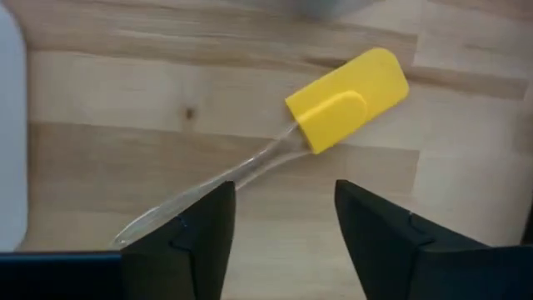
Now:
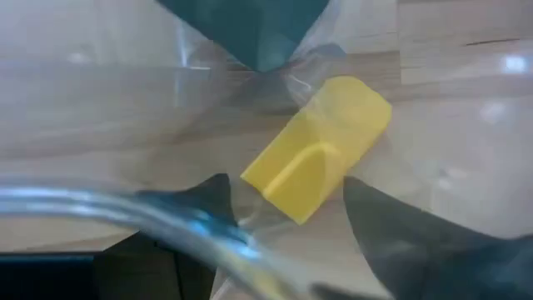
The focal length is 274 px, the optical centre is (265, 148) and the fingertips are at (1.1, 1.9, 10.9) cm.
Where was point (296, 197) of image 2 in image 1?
[325, 128]
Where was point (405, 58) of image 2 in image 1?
[420, 45]
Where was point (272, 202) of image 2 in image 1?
[303, 127]
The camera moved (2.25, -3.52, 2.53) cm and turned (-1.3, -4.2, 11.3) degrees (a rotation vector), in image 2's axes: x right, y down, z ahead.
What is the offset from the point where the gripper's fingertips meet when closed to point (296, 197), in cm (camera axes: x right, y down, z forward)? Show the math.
Match in image 1: (325, 128)
Lens distortion: small
Corrected for the turn = (325, 128) rotated by (1.3, 4.2, -11.3) degrees = (341, 108)
Disparity in y = 108 - 197 = -89 px
Pixels from centre = 108 - 148 = -40 px
Depth = (focal length × move down - pixels from centre × move ahead) / disparity = (274 × (-3.52) - (-40) × 2.53) / (-89) = (-964.48 - (-101.2)) / (-89) = -863.28 / (-89) = 9.7 cm
Right of the camera = (x - centre x) × depth / focal length = (296 - 265) × 9.7 / 274 = 1.1 cm
Down from the camera = (y - centre y) × depth / focal length = (197 - 148) × 9.7 / 274 = 1.7 cm
Offset = (right, down, depth) - fingertips = (1.1, 1.7, 9.7) - (1.1, 1.9, 10.9) = (0.0, -0.2, -1.2) cm
Would the fingertips close on that exact spot? yes
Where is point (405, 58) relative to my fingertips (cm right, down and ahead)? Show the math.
Match in image 1: (420, 45)
Lens distortion: small
Corrected for the turn = (420, 45) rotated by (1.3, 4.2, -11.3) degrees = (424, 1)
Disparity in y = 1 - 58 = -57 px
Pixels from centre = 1 - 148 = -147 px
Depth = (focal length × move down - pixels from centre × move ahead) / disparity = (274 × (-3.52) - (-147) × 2.53) / (-57) = (-964.48 - (-371.91)) / (-57) = -592.57 / (-57) = 10.4 cm
Right of the camera = (x - centre x) × depth / focal length = (405 - 265) × 10.4 / 274 = 5.3 cm
Down from the camera = (y - centre y) × depth / focal length = (58 - 148) × 10.4 / 274 = -3.4 cm
Offset = (right, down, depth) - fingertips = (5.3, -3.4, 10.4) - (1.1, 1.9, 10.9) = (4.2, -5.3, -0.5) cm
Would the fingertips close on that exact spot? no
